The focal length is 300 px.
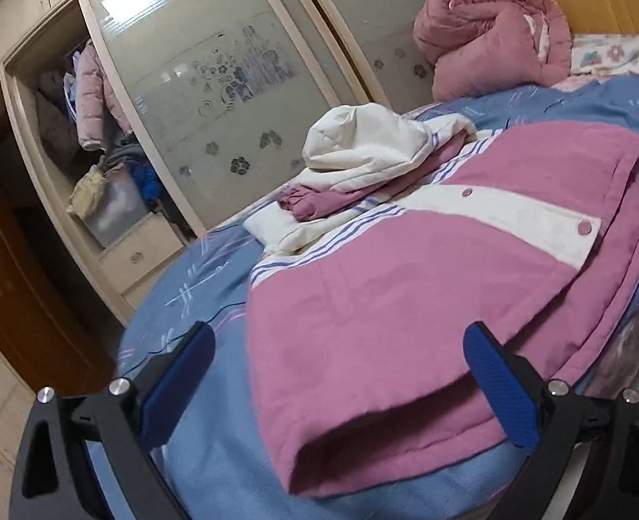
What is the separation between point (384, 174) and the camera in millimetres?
440

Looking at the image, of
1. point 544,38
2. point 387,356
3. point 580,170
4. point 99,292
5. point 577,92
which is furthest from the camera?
point 99,292

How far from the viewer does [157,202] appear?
1.176 metres

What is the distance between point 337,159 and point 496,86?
0.766 metres

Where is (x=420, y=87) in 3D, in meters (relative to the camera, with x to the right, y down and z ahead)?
(0.497, -0.854, 1.281)

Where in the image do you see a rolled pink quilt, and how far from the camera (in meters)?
(490, 34), 0.713 meters

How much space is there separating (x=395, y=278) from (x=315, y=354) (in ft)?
0.312

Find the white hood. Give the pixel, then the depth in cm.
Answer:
(367, 140), 48.8 cm

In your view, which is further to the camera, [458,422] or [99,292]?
[99,292]

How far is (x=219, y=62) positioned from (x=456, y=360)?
132.6 centimetres

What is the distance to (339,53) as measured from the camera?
115.4cm

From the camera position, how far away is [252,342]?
272 mm

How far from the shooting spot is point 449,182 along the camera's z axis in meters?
0.392

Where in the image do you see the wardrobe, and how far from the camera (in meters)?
(219,84), 1.056 meters

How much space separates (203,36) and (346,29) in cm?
64.6

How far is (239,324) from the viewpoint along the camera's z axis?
0.344m

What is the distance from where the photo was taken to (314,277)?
333 millimetres

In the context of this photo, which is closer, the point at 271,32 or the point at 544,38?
the point at 544,38

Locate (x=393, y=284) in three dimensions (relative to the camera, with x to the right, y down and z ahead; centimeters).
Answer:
(6.3, 2.1, 25.6)

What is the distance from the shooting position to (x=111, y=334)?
2221 millimetres

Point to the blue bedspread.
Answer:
(199, 278)
